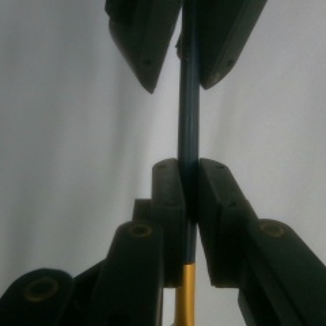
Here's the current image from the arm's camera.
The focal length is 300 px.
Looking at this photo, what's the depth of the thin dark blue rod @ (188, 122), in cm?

It's 9.0 centimetres away.

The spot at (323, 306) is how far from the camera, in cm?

4.7 centimetres or so.

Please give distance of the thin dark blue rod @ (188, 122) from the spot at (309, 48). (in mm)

I get 130 millimetres.

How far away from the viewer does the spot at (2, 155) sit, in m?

Roughly 0.150 metres from the viewpoint.

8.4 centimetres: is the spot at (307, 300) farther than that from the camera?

No

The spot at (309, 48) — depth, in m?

0.175 metres or so.

